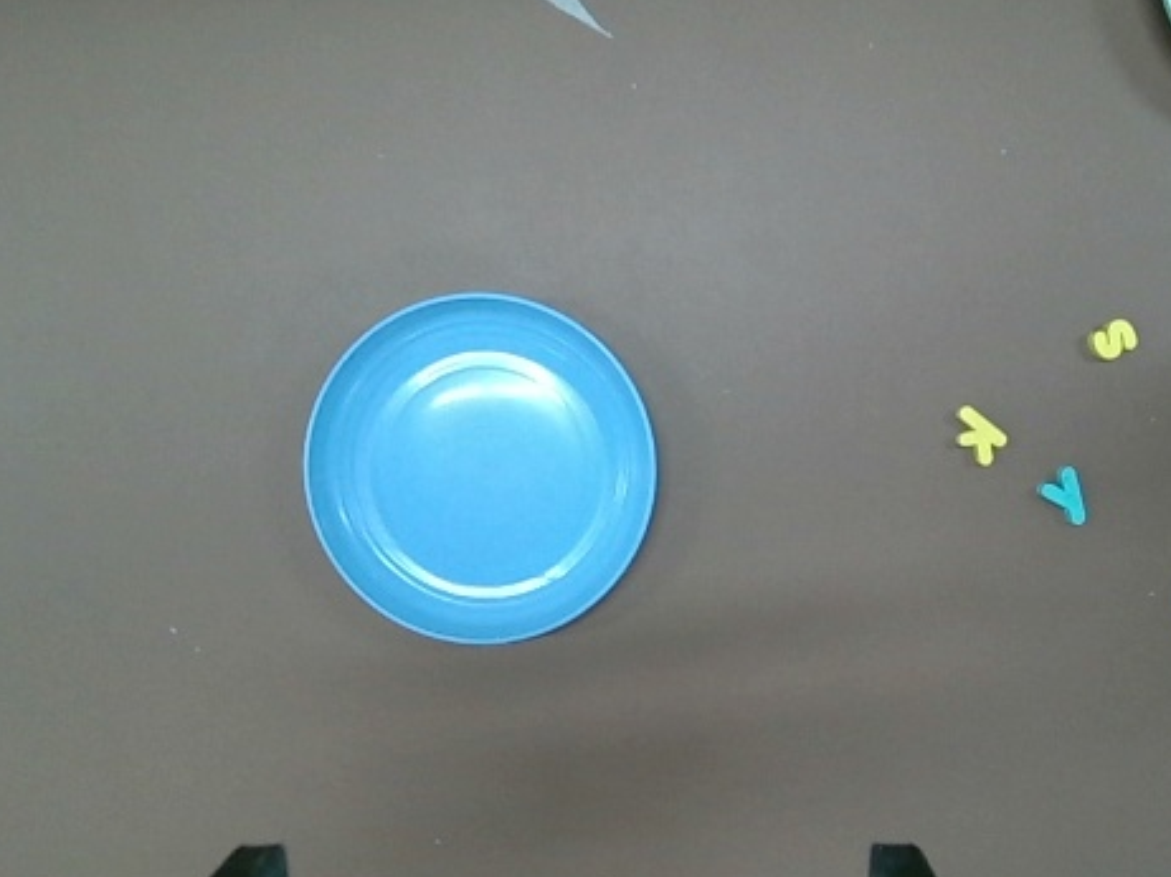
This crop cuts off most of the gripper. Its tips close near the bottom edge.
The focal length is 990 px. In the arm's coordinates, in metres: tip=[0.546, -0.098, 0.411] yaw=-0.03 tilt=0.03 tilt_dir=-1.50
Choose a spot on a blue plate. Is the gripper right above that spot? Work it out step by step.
Blue plate: at (480, 465)
Spot straight below the gripper: (624, 522)
Error right in the picture ≈ -0.082 m
Error up in the picture ≈ 0.034 m
Picture right, in the arm's axes = (cos(yaw), sin(yaw)) = (cos(-0.03), sin(-0.03)) = (1.000, -0.030)
Picture up, in the arm's axes = (-sin(yaw), cos(yaw)) = (0.030, 1.000)
Move = error right * picture right + error up * picture up = -0.082 * (1.000, -0.030) + 0.034 * (0.030, 1.000) = (-0.081, 0.036) m
Target = tip + move = (0.546, -0.098) + (-0.081, 0.036) = (0.465, -0.062) m
Length of the move = sqrt((-0.081)^2 + 0.036^2) = 0.089 m
Lined up (within 0.02 m)? 0.089 >= 0.02, so no
